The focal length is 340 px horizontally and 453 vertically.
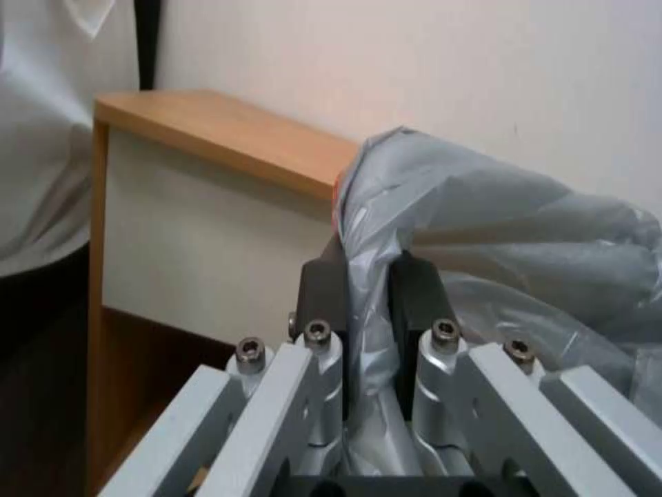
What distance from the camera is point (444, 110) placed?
0.631m

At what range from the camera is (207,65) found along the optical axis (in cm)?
60.4

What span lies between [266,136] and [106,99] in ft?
0.524

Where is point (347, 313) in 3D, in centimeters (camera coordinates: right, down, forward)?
(0.5, 1.5, 10.4)

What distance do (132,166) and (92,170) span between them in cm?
4.0

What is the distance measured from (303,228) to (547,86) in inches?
21.94

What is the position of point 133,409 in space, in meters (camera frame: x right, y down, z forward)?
(-0.288, 0.180, 0.498)

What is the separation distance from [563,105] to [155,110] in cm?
68.4

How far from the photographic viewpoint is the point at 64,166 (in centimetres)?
36.8

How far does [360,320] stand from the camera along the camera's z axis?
109mm

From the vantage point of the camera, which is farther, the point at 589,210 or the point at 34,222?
the point at 34,222

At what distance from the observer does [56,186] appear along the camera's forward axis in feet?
1.196

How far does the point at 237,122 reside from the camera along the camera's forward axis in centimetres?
41.2

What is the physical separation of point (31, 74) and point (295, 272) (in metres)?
0.283

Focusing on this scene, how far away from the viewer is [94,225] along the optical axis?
1.089ft

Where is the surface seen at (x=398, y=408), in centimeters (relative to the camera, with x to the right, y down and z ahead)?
(2.1, 3.7, 10.4)

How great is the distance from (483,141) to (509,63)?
110 millimetres

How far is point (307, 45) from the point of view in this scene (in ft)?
1.965

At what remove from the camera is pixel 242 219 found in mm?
330

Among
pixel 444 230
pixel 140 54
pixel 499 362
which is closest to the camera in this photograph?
pixel 499 362

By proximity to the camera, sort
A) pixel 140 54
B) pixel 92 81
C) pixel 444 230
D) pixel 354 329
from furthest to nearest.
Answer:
pixel 140 54 > pixel 92 81 > pixel 444 230 > pixel 354 329

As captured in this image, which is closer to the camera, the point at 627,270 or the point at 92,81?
the point at 627,270

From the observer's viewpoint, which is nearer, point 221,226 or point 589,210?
point 589,210
